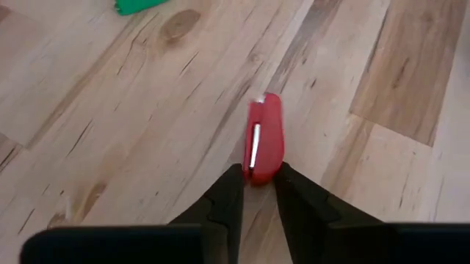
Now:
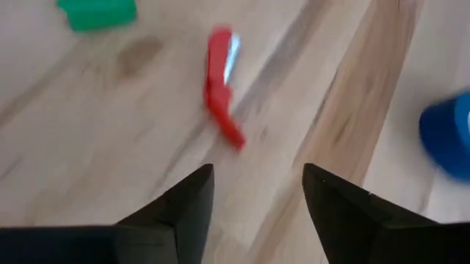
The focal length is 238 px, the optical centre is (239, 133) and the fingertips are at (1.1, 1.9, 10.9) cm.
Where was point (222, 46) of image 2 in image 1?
out of view
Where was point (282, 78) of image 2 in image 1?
[327, 25]
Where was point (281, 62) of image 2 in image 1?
[323, 11]
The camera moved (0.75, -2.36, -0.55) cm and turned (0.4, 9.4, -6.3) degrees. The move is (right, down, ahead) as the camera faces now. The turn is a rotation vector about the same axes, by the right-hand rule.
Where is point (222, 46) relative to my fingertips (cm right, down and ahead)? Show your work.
Match in image 1: out of view, so can't triangulate
Depth ≈ 14.6 cm
Right of the camera = (x − centre x) × depth / focal length = (222 − 239) × 14.6 / 238 = -1.0 cm
Down from the camera = (y − centre y) × depth / focal length = (46 − 133) × 14.6 / 238 = -5.3 cm
From the fingertips = (right, down, depth) − fingertips = (-1.0, -5.3, 14.6) − (1.1, 1.9, 10.9) = (-2.1, -7.2, 3.7) cm
Between the fingers? no
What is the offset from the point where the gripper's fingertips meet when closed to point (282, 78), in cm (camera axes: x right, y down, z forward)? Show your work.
Match in image 1: (327, 25)
Lens distortion: small
With the camera's turn undone = (327, 25) rotated by (-0.4, -9.4, 6.3) degrees = (295, 40)
Parallax in y = 40 − 78 = -38 px
Pixels from centre = 40 − 133 = -93 px
Depth = (focal length × move down − pixels from centre × move ahead) / parallax = (238 × (-2.36) − (-93) × (-0.55)) / (-38) = (-561.68 − 51.15) / (-38) = -612.83 / (-38) = 16.1 cm
Right of the camera = (x − centre x) × depth / focal length = (282 − 239) × 16.1 / 238 = 2.9 cm
Down from the camera = (y − centre y) × depth / focal length = (78 − 133) × 16.1 / 238 = -3.7 cm
From the fingertips = (right, down, depth) − fingertips = (2.9, -3.7, 16.1) − (1.1, 1.9, 10.9) = (1.8, -5.6, 5.2) cm
Between the fingers? no
